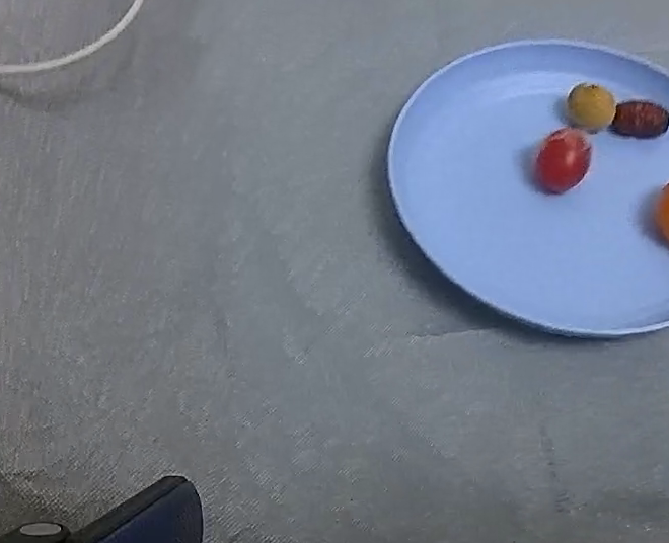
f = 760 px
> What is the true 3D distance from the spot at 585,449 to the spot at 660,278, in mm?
98 mm.
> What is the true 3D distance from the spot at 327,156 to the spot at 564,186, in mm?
126 mm.
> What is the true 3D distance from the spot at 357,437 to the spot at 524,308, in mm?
101 mm.
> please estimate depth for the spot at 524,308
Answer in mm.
347 mm.
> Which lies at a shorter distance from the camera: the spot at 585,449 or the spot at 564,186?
The spot at 585,449.
